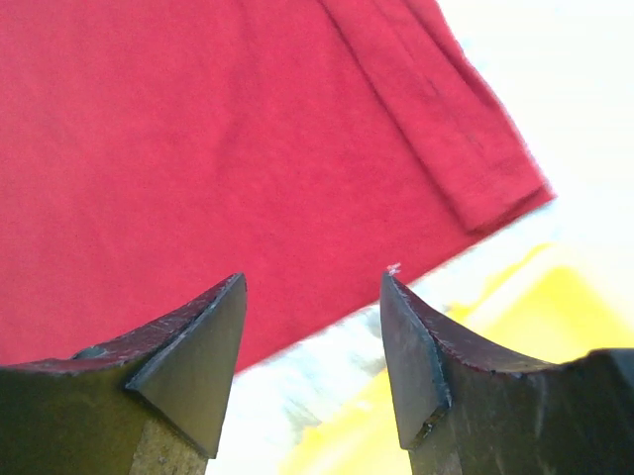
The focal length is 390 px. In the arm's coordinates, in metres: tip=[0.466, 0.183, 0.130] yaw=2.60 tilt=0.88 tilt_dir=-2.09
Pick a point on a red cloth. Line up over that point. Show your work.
Red cloth: pixel (307, 145)
Where the gripper would land: (323, 263)
Error right in the image ≈ -0.011 m
Error up in the image ≈ 0.080 m
Image right, in the arm's axes = (cos(yaw), sin(yaw)) = (cos(2.60), sin(2.60)) = (-0.857, 0.516)
Image up, in the arm's axes = (-sin(yaw), cos(yaw)) = (-0.516, -0.857)
Move = error right × image right + error up × image up = -0.011 × (-0.857, 0.516) + 0.080 × (-0.516, -0.857) = (-0.032, -0.074) m
New position = tip + move = (0.466, 0.183) + (-0.032, -0.074) = (0.434, 0.109) m
Length of the move = √((-0.032)² + (-0.074)²) = 0.081 m
Lined up before the move (within 0.02 m)? 0.081 ≥ 0.02, so no
